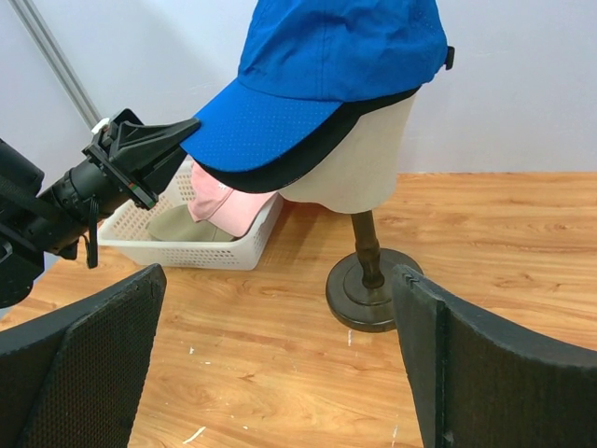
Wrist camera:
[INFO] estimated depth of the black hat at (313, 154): 35.4 centimetres
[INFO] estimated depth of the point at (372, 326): 57.9 centimetres
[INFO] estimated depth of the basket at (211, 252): 69.5 centimetres
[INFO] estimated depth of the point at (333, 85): 32.7 centimetres
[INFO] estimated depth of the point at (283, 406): 53.7 centimetres
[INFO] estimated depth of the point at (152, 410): 57.9 centimetres
